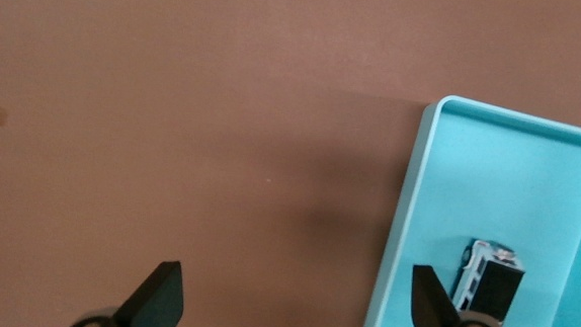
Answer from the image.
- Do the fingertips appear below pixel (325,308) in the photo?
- No.
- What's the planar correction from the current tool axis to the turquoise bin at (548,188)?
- It's 27.5 centimetres to the right and 4.1 centimetres down in the gripper's frame.
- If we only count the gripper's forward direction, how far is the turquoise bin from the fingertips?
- Roughly 28.9 centimetres.
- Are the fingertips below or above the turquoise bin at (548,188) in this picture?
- In the picture, the fingertips are below the turquoise bin at (548,188).
